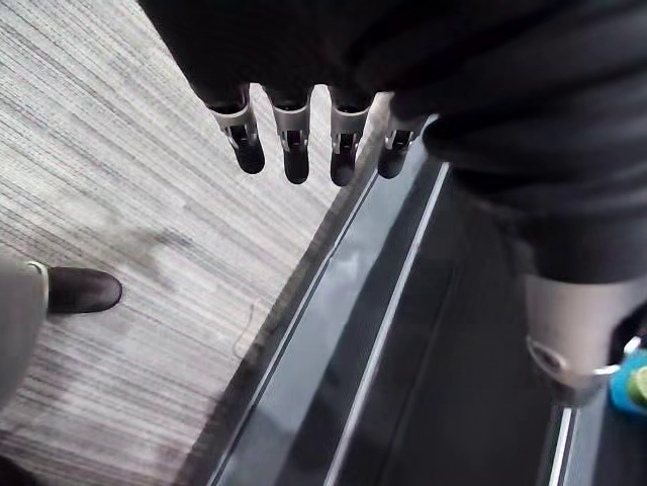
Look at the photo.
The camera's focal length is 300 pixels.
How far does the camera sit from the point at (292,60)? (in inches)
2.9 inches.

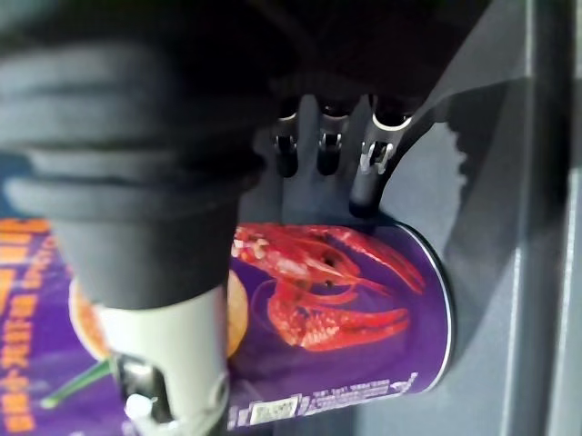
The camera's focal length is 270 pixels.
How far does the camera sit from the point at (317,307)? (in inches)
4.2 inches.

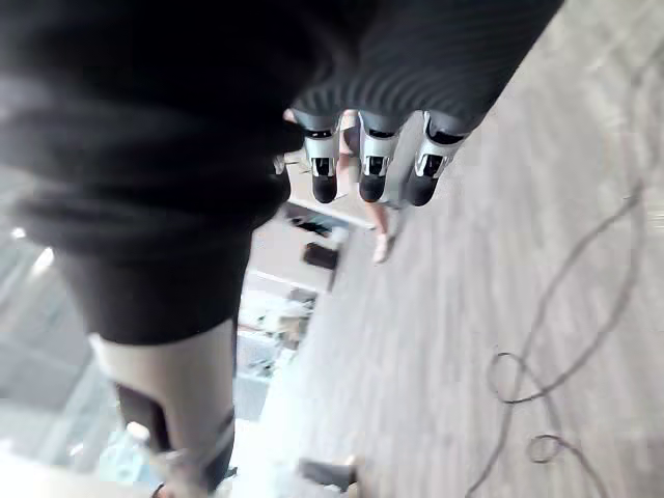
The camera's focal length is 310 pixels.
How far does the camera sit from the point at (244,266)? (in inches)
2.9 inches.

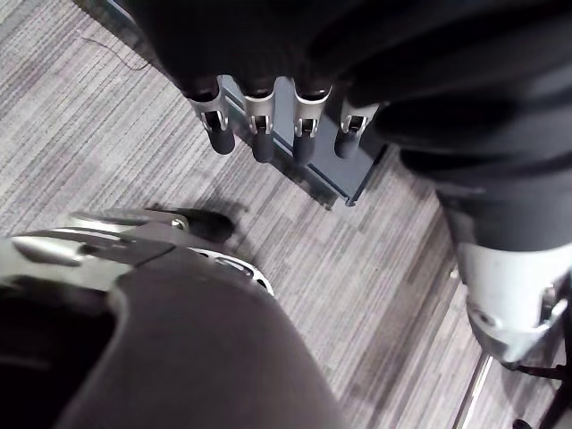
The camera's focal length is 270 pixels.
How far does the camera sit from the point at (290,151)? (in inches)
19.7 inches.

